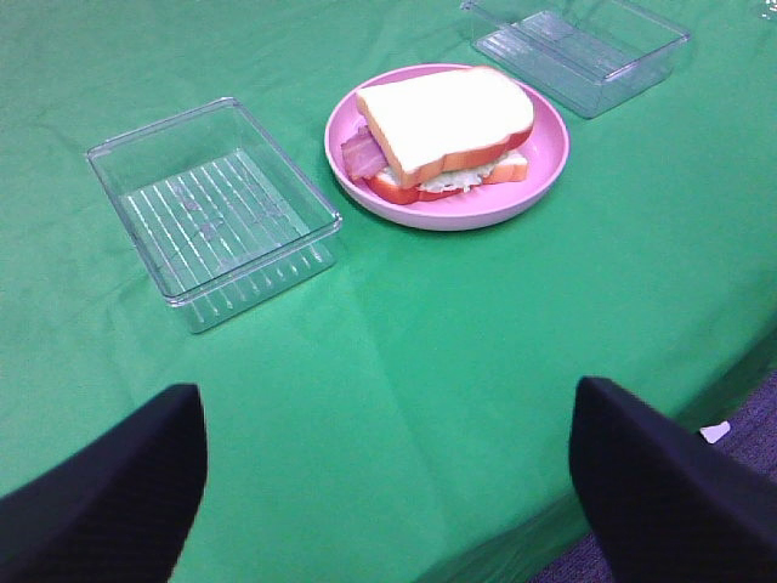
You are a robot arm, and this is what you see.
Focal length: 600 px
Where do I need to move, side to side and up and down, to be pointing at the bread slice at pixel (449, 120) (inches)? right by 2.3 inches and up by 0.3 inches
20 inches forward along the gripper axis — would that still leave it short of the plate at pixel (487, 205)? no
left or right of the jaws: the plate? right
